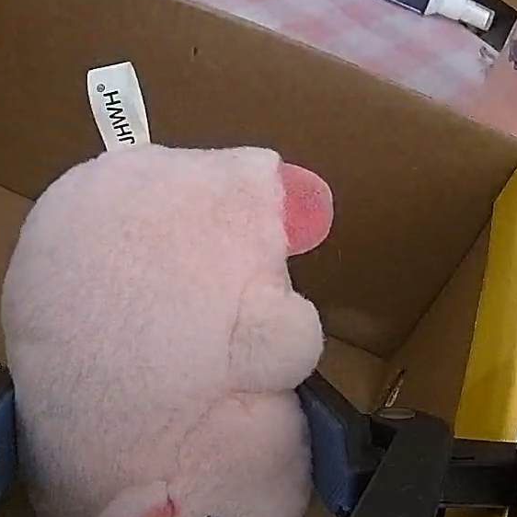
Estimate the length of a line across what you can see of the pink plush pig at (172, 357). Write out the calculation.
True size ≈ 5.8 cm
Opposite edges: (7, 353), (319, 362)
Apparent size = sqrt((319 - 7)^2 + (362 - 353)^2) = 312 px
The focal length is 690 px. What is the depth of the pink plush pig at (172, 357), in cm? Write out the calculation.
Distance from the camera = focal length * true size / apparent size = 690 * 5.8 / 312 = 12.8 cm
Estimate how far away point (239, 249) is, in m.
0.123
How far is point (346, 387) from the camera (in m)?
0.245
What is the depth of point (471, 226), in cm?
19.8
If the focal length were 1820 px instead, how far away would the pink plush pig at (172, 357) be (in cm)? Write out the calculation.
Distance from the camera = focal length * true size / apparent size = 1820 * 5.8 / 312 = 33.8 cm
